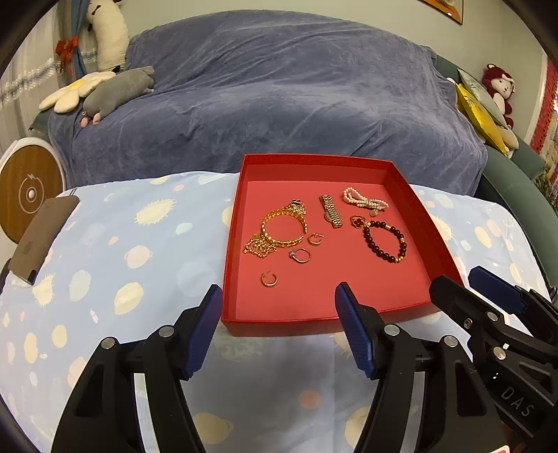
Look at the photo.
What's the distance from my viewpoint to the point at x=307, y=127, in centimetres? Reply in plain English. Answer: The z-distance from the camera to the point at x=307, y=127 is 66.9 centimetres.
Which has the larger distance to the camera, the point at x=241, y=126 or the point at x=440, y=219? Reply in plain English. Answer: Between the point at x=241, y=126 and the point at x=440, y=219, the one lying at greater depth is the point at x=241, y=126.
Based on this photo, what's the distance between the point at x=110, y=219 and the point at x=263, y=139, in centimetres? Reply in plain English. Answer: The real-world distance between the point at x=110, y=219 and the point at x=263, y=139 is approximately 56.2 centimetres.
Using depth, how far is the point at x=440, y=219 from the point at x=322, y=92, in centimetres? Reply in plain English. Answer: The point at x=440, y=219 and the point at x=322, y=92 are 72.3 centimetres apart.
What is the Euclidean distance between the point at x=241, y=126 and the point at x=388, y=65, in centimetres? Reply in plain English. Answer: The point at x=241, y=126 and the point at x=388, y=65 sit about 97.2 centimetres from each other.
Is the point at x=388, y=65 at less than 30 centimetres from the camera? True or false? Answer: false
